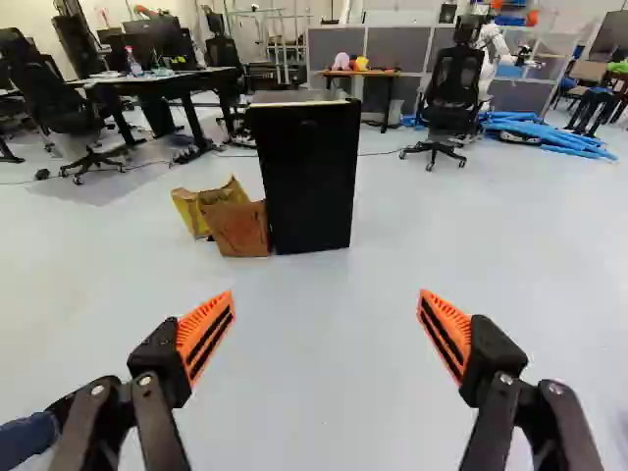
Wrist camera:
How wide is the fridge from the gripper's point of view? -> roughly 0.438 metres
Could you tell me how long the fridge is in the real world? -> roughly 0.755 metres
